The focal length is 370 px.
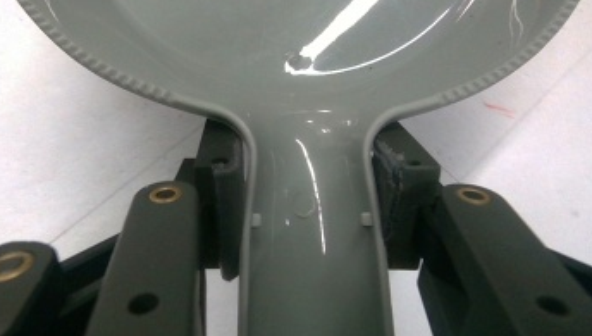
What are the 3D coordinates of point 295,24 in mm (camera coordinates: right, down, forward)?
(0, -46, 122)

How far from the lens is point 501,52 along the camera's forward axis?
0.324 ft

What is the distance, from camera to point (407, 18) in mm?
121

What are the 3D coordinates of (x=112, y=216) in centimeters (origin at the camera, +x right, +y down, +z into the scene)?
(-7.5, 2.0, 14.8)

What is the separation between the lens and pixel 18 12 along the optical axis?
0.18 metres

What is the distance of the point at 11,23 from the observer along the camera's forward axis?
0.578 feet

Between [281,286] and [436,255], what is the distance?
0.03 m

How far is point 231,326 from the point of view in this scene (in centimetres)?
13.7

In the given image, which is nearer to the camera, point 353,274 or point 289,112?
point 353,274

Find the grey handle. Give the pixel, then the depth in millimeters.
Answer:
(310,269), 80 millimeters

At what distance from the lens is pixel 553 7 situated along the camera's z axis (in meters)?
0.10

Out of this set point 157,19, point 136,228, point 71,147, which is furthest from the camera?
point 71,147

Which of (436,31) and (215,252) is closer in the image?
(215,252)

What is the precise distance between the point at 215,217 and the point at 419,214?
0.04 metres

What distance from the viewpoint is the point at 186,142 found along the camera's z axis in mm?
160

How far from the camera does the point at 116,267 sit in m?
0.05

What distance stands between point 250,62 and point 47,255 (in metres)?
0.08

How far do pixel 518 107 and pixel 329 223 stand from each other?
0.13 metres
